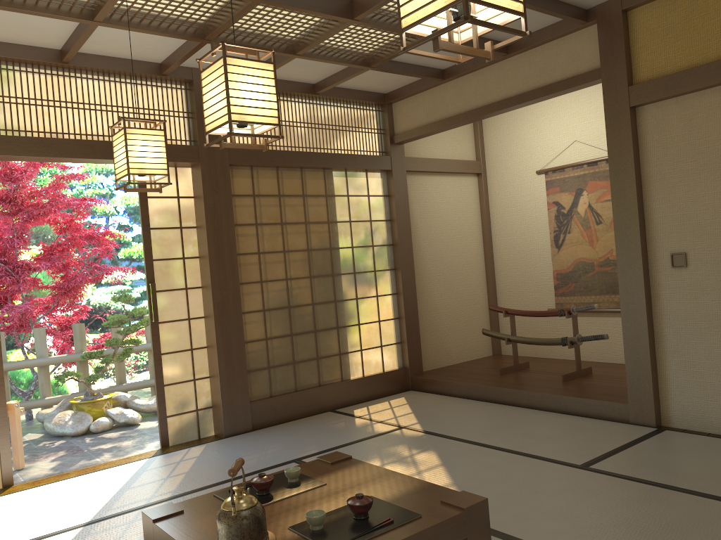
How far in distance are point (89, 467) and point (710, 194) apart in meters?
4.66

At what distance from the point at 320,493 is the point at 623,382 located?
137 inches

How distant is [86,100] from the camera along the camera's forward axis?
15.0 feet

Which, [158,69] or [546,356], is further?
[546,356]

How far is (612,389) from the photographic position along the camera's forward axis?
497cm

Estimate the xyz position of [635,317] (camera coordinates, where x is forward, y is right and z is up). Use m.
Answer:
(4.38, 1.93, -0.33)

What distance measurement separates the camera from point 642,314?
4334 millimetres

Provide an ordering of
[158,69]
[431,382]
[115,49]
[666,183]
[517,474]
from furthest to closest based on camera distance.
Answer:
[431,382], [158,69], [115,49], [666,183], [517,474]

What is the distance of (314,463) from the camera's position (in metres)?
3.06

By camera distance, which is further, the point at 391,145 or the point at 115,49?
the point at 391,145

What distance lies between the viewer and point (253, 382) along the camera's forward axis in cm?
531

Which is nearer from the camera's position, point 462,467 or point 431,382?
point 462,467

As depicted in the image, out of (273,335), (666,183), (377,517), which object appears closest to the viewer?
(377,517)

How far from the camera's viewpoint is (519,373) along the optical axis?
5989 mm

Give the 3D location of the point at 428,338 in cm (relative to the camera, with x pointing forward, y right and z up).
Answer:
(657, 71, -72)

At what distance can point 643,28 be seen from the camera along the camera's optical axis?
14.0 feet

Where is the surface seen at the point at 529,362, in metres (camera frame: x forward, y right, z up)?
(6.22, 1.68, -0.92)

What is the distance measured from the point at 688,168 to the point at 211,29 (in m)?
3.27

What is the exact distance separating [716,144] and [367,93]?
10.6 feet

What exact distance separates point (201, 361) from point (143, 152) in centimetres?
233

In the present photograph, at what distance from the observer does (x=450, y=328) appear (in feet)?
22.3

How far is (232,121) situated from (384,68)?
317 centimetres

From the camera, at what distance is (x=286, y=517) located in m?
2.41
